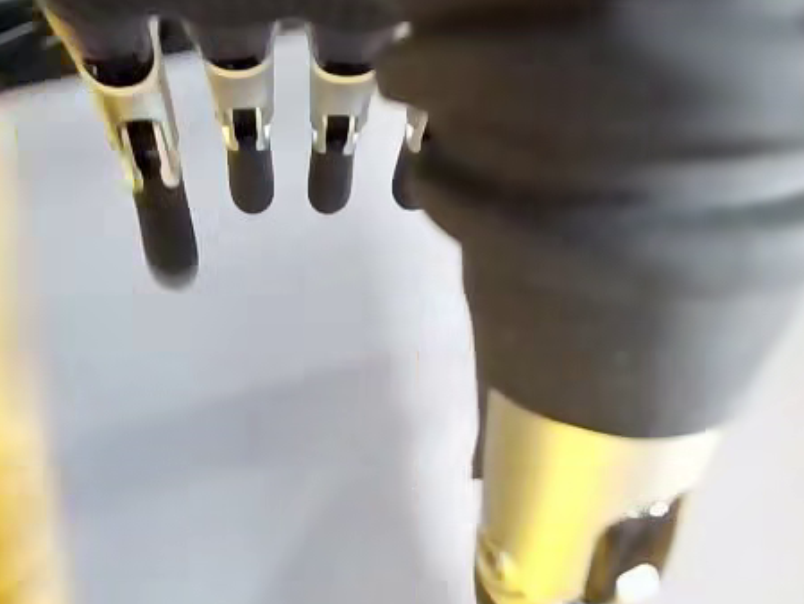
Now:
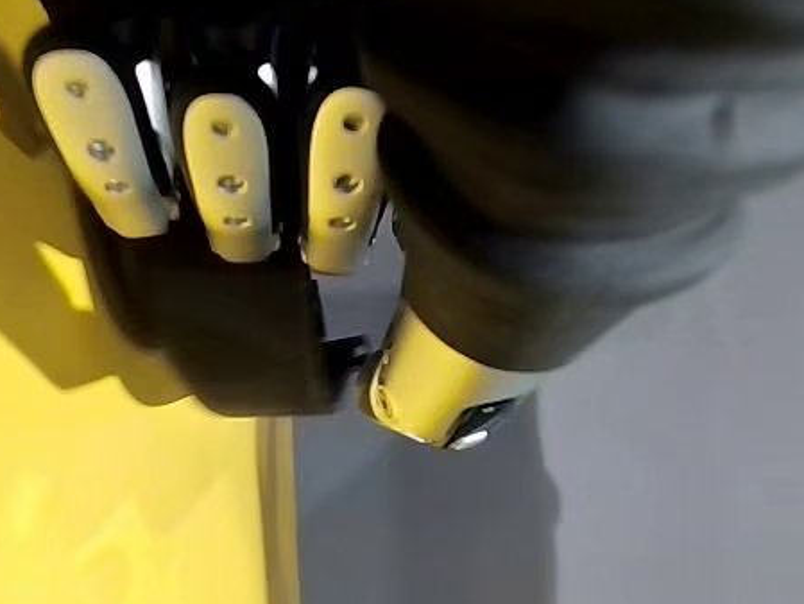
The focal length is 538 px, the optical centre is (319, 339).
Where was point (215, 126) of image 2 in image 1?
moved
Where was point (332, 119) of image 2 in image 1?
moved
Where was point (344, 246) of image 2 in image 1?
moved
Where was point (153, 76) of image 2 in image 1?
moved
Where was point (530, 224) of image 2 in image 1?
on the gripper
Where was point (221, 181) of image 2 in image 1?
moved
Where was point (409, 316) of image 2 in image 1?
on the gripper
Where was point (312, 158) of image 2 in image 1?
moved
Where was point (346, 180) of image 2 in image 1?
moved
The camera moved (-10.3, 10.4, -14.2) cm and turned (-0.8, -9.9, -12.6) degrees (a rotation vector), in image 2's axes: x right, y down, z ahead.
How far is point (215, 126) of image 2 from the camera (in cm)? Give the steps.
In image 1: it moved, so can't triangulate
Estimated depth ~ 7.5 cm
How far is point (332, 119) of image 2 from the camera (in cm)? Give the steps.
In image 1: it moved, so can't triangulate
Estimated depth ~ 7.4 cm
